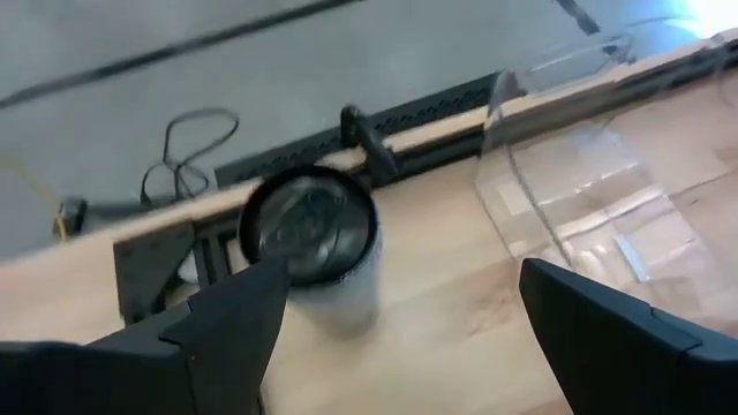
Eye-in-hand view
How much more distant than the point at (706,209) is the point at (47,196)? Answer in millimetres.
About 966 millimeters
For this image, is the camera closer to the point at (194,380) or not, when compared with the point at (34,334)? Answer yes or no.
Yes
Distance from camera: which is greater, the point at (247,287) or the point at (623,217)?
The point at (623,217)
